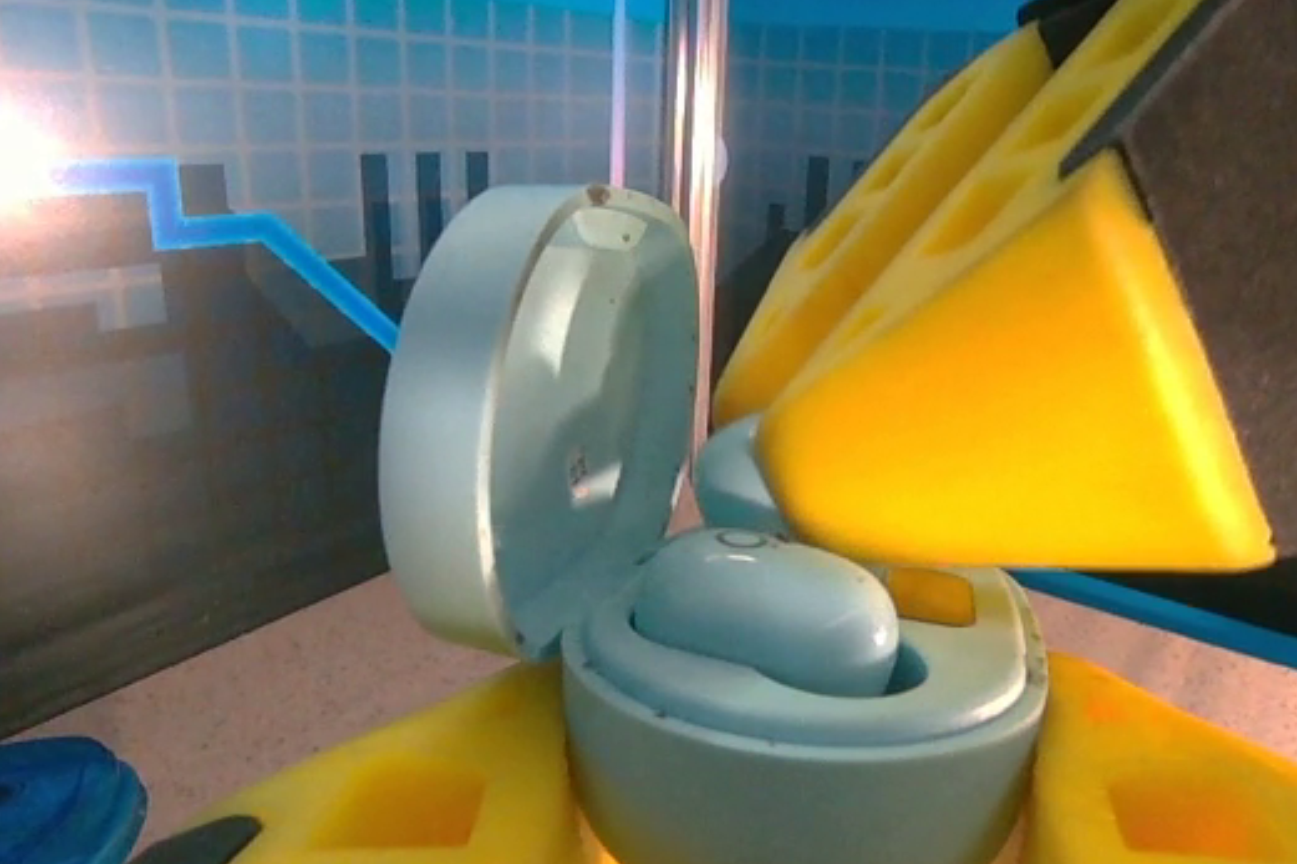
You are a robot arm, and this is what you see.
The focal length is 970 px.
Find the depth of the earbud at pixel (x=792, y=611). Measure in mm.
~71 mm
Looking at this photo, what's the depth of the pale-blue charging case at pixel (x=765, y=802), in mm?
~63 mm
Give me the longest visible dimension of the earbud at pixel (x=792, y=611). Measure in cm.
~2 cm
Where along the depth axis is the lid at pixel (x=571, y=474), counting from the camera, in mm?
~92 mm
